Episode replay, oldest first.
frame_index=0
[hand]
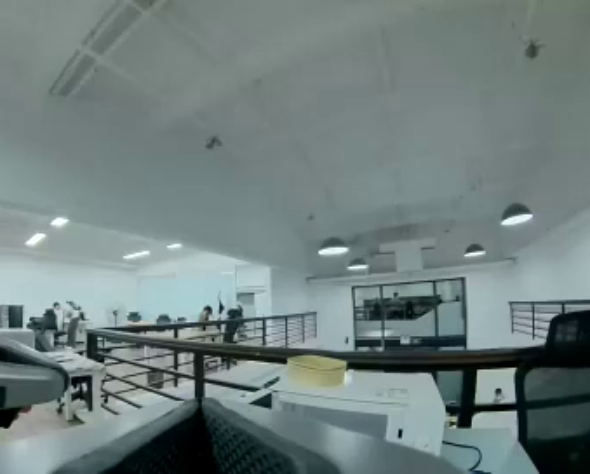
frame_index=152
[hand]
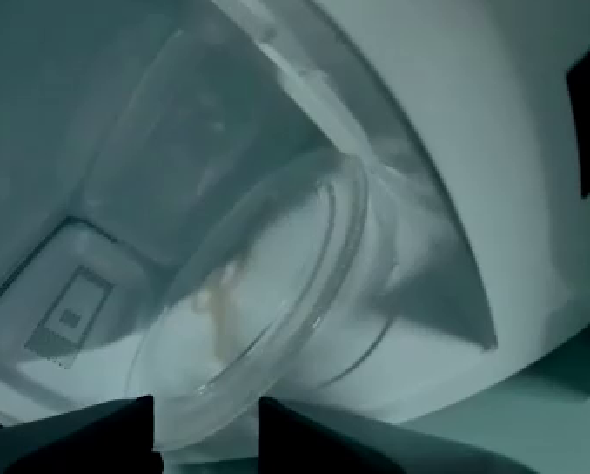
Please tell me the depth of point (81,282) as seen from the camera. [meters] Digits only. 0.24
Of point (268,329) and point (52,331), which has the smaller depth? point (268,329)
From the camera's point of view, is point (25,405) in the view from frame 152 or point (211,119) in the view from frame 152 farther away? point (211,119) in the view from frame 152
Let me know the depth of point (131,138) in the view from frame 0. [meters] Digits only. 2.59
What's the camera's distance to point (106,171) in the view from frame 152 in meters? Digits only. 0.25
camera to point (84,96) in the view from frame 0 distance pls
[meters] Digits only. 2.09
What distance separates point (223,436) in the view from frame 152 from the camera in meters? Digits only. 0.12
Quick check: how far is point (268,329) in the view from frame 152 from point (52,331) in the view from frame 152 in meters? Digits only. 0.24
